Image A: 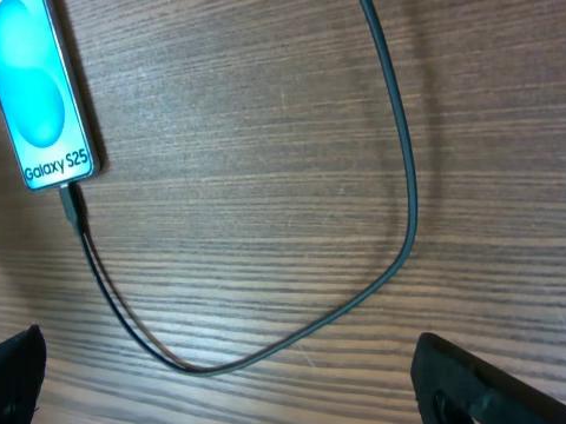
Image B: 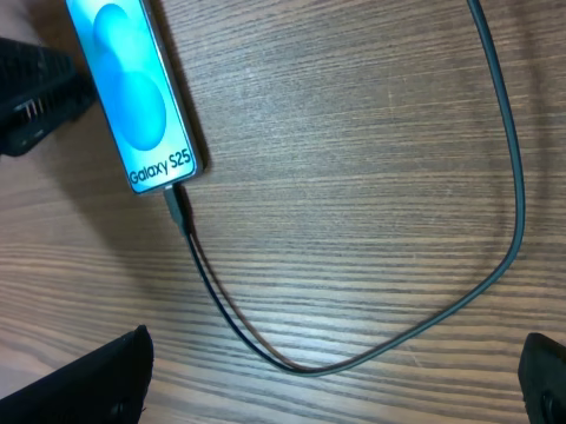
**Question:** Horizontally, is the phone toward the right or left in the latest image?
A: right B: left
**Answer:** B

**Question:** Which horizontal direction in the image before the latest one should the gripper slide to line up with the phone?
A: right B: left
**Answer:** B

